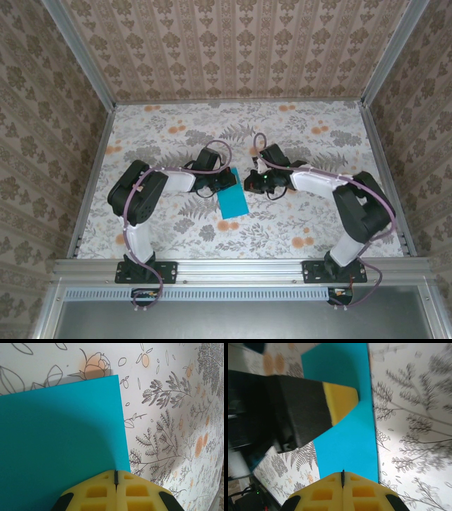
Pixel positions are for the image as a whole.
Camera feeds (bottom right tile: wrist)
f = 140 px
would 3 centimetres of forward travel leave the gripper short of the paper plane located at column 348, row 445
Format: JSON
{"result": true}
